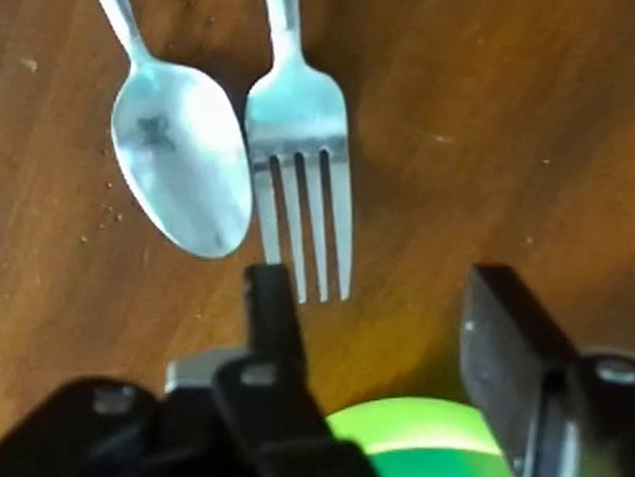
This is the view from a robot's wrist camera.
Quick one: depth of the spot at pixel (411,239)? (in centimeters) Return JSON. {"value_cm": 28.8}
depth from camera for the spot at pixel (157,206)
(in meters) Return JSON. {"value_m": 0.274}
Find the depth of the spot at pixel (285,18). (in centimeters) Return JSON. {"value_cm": 26.2}
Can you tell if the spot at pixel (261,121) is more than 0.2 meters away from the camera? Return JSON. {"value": true}
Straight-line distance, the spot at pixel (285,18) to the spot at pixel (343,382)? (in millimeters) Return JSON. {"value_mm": 110}
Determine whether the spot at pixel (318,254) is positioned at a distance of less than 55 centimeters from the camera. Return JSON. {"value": true}
